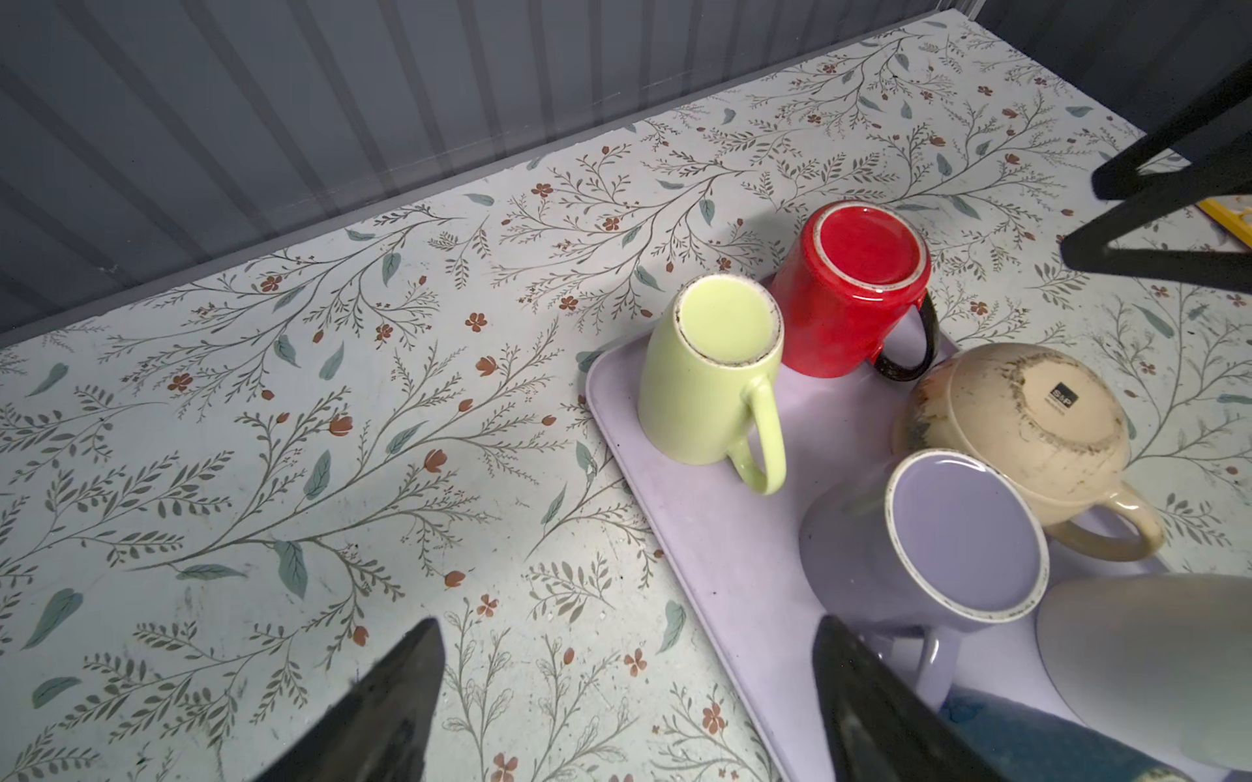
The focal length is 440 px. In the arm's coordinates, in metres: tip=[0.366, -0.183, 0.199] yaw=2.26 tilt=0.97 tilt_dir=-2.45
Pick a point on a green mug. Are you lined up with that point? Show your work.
Green mug: at (715, 346)
Where the gripper would land, going straight down: (625, 649)
Error right in the picture ≈ 0.047 m
Error up in the picture ≈ 0.125 m
Picture right, in the arm's axes = (cos(yaw), sin(yaw)) = (cos(2.26), sin(2.26)) = (-0.636, 0.772)
Picture up, in the arm's axes = (-sin(yaw), cos(yaw)) = (-0.772, -0.636)
Move = error right * picture right + error up * picture up = 0.047 * (-0.636, 0.772) + 0.125 * (-0.772, -0.636) = (-0.126, -0.043) m
Goal = tip + move = (0.366, -0.183) + (-0.126, -0.043) = (0.240, -0.226) m
Distance to move = sqrt((-0.126)^2 + (-0.043)^2) = 0.133 m
Lined up (within 0.02 m)? 0.133 >= 0.02, so no
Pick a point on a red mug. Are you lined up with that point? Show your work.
Red mug: at (854, 275)
Where the gripper would land, going straight down: (625, 649)
Error right in the picture ≈ 0.141 m
Error up in the picture ≈ 0.184 m
Picture right, in the arm's axes = (cos(yaw), sin(yaw)) = (cos(2.26), sin(2.26)) = (-0.636, 0.772)
Picture up, in the arm's axes = (-sin(yaw), cos(yaw)) = (-0.772, -0.636)
Move = error right * picture right + error up * picture up = 0.141 * (-0.636, 0.772) + 0.184 * (-0.772, -0.636) = (-0.232, -0.008) m
Goal = tip + move = (0.366, -0.183) + (-0.232, -0.008) = (0.134, -0.191) m
Distance to move = sqrt((-0.232)^2 + (-0.008)^2) = 0.232 m
Lined up (within 0.02 m)? 0.232 >= 0.02, so no
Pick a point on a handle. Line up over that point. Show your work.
Handle: at (897, 373)
Where the gripper would land, going straight down: (625, 649)
Error right in the picture ≈ 0.206 m
Error up in the picture ≈ 0.168 m
Picture right, in the arm's axes = (cos(yaw), sin(yaw)) = (cos(2.26), sin(2.26)) = (-0.636, 0.772)
Picture up, in the arm's axes = (-sin(yaw), cos(yaw)) = (-0.772, -0.636)
Move = error right * picture right + error up * picture up = 0.206 * (-0.636, 0.772) + 0.168 * (-0.772, -0.636) = (-0.261, 0.052) m
Goal = tip + move = (0.366, -0.183) + (-0.261, 0.052) = (0.105, -0.131) m
Distance to move = sqrt((-0.261)^2 + 0.052^2) = 0.266 m
Lined up already (within 0.02 m)? 0.266 >= 0.02, so no
